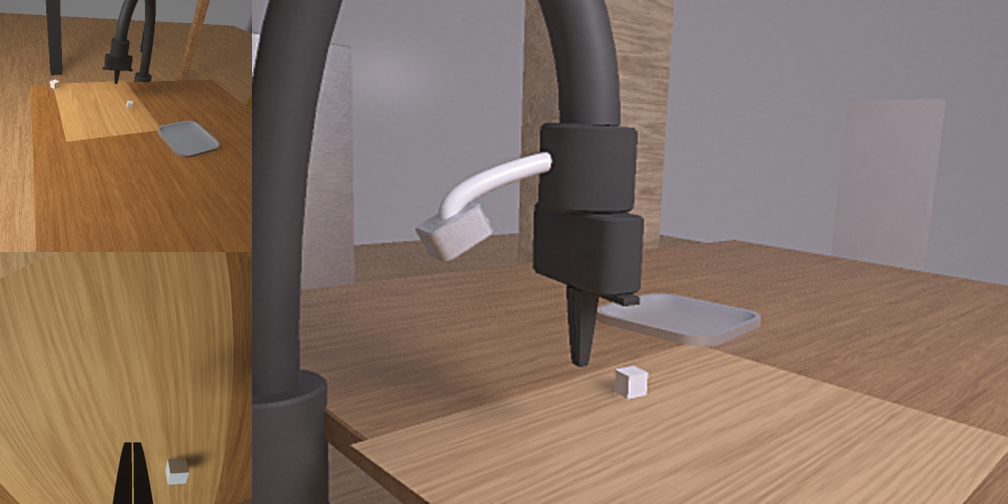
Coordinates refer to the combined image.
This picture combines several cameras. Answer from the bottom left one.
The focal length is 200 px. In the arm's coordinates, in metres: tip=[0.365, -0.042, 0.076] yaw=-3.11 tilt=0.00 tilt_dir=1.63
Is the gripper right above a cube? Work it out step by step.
Cube: pixel (177, 471)
Going straight down, the gripper lands at: (132, 400)
Error right in the image ≈ 0.050 m
Error up in the image ≈ -0.083 m
Image right, in the arm's axes = (cos(yaw), sin(yaw)) = (cos(-3.11), sin(-3.11)) = (-1.000, -0.032)
Image up, in the arm's axes = (-sin(yaw), cos(yaw)) = (0.032, -1.000)
Move = error right × image right + error up × image up = 0.050 × (-1.000, -0.032) + (-0.083) × (0.032, -1.000) = (-0.053, 0.081) m
New position = tip + move = (0.365, -0.042) + (-0.053, 0.081) = (0.312, 0.039) m
Distance to move = √((-0.053)² + 0.081²) = 0.097 m
Lined up (within 0.02 m)? 0.097 ≥ 0.02, so no
